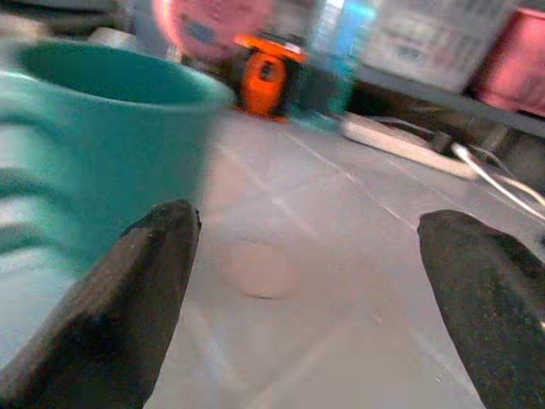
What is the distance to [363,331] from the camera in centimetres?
17.7

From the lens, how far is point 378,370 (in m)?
0.159

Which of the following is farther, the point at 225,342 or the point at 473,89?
the point at 473,89

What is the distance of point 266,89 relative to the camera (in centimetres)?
40.7

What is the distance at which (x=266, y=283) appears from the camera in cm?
18.7

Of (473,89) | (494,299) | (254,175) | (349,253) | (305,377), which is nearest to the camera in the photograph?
(494,299)

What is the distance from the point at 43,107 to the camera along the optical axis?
0.098 m

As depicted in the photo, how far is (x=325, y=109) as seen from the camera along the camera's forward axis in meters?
0.444

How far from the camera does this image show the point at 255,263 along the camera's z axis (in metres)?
0.198

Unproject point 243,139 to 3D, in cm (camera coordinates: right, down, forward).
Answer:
(-3.0, -6.0, 35.1)

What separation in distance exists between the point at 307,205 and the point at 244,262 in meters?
0.094

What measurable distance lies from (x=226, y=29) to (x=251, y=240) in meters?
0.321

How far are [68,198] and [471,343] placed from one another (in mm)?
123

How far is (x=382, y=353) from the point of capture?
0.554 feet

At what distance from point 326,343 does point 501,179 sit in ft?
1.368

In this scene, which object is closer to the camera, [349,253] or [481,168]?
[349,253]

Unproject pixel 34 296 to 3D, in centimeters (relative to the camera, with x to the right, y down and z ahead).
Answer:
(-9.7, 4.1, 14.0)

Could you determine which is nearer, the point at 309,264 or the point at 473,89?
the point at 309,264

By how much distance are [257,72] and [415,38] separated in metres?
0.236

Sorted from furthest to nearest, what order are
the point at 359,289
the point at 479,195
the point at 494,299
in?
1. the point at 479,195
2. the point at 359,289
3. the point at 494,299

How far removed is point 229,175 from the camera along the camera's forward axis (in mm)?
279

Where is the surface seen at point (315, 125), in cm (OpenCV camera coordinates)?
(5.6, -9.5, 44.9)

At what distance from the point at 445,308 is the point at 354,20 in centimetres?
39.3
